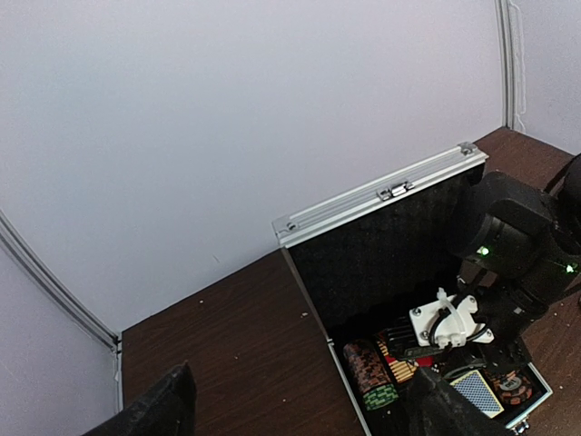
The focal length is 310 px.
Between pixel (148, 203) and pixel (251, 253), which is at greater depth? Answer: Pixel (251, 253).
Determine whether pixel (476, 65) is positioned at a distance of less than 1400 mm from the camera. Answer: Yep.
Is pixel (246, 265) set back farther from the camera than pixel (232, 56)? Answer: Yep.
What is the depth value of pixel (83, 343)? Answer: Roughly 472 mm.
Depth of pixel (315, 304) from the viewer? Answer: Roughly 314 mm.
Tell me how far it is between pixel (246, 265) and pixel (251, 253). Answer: Roughly 29 mm.
